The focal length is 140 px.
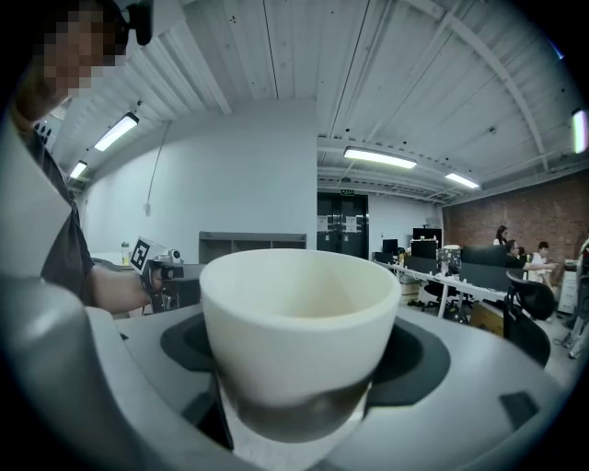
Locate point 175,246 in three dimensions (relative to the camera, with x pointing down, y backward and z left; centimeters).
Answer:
(12.8, -119.3, 127.5)

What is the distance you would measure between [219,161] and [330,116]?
5.050 ft

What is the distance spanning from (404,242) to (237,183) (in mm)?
4837

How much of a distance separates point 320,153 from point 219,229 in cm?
224.5

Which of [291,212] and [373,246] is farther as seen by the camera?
[373,246]

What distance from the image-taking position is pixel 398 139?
1.680 m

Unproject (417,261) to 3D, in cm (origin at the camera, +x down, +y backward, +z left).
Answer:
(47.9, -199.2, -215.6)

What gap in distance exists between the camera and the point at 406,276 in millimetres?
2334

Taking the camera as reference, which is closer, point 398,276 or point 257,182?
point 257,182

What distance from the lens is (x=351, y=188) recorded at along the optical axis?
11.733 feet

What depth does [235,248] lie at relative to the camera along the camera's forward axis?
1048mm

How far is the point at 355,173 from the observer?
2785 millimetres

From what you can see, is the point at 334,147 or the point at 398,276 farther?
the point at 398,276

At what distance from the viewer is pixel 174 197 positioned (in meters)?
1.214

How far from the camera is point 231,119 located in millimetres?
1232

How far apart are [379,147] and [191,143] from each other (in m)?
2.793

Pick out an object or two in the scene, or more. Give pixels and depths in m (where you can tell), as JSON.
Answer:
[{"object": "shelf", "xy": [254, 242], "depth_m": 1.052}, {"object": "cup", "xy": [299, 322]}]

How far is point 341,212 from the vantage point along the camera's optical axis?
3983mm
